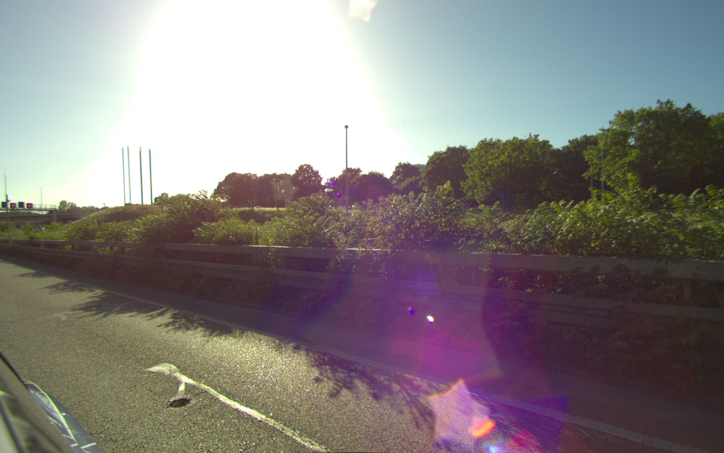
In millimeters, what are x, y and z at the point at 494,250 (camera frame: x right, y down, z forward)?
(1965, 351, 5368)

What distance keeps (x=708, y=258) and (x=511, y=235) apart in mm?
1942

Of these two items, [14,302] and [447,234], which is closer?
[447,234]

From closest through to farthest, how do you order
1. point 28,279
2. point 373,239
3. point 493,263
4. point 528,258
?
1. point 528,258
2. point 493,263
3. point 373,239
4. point 28,279

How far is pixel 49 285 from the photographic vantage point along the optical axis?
434 inches

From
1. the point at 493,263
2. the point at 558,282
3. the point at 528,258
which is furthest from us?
the point at 558,282

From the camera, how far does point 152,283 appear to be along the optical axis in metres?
10.4

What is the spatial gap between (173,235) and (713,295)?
39.1 ft

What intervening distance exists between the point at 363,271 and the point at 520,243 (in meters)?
2.45

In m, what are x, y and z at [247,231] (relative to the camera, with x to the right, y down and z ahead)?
(-2.76, 0.14, 9.56)

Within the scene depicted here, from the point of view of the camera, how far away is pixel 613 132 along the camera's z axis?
4853cm

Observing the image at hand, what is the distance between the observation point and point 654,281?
3.87 metres

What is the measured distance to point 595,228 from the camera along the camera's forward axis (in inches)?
195

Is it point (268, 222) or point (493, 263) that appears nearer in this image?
point (493, 263)

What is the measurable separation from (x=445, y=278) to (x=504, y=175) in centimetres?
4796

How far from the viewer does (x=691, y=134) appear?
4289cm

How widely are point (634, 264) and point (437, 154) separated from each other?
7822 centimetres

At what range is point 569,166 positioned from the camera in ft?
252

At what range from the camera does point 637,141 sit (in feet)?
151

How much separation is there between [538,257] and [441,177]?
236 ft

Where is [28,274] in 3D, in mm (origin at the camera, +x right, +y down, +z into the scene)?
(-12581, 1837, 14452)

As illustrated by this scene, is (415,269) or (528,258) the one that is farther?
(415,269)

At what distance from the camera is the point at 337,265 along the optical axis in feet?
22.7
